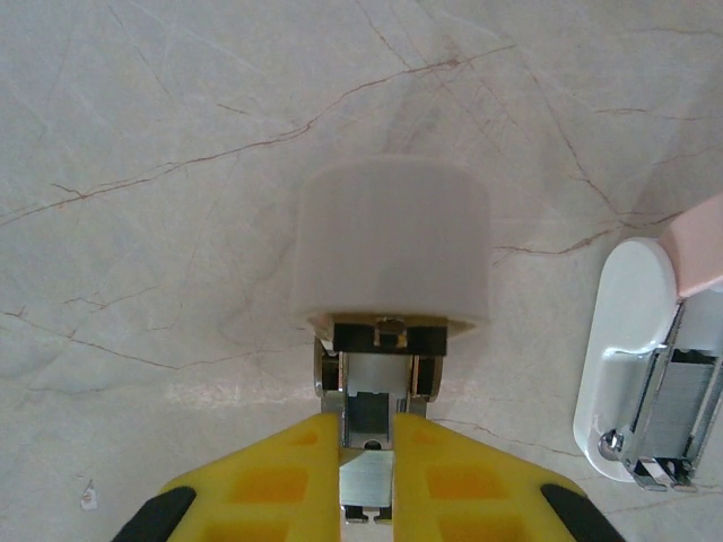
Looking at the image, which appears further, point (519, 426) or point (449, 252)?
point (519, 426)

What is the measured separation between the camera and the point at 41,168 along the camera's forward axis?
11.0 cm

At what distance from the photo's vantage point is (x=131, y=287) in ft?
0.383

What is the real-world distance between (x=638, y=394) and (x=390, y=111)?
88 mm

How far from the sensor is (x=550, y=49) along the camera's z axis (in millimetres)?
99

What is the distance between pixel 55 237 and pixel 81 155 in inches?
0.91

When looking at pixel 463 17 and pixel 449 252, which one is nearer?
pixel 449 252

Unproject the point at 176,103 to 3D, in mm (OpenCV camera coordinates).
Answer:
(-43, -40, 104)

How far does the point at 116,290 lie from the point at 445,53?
0.101 m

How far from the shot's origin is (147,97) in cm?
10.4

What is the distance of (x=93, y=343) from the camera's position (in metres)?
0.121

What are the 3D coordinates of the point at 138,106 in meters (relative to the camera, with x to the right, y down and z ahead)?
(-0.052, -0.040, 0.105)

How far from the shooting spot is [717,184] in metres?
0.105

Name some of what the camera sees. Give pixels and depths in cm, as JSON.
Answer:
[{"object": "open stapler", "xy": [634, 338], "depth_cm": 9.6}]

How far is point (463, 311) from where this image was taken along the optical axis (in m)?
0.077

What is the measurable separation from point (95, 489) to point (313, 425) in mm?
94

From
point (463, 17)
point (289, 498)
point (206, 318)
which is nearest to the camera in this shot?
point (289, 498)

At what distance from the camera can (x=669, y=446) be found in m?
0.103
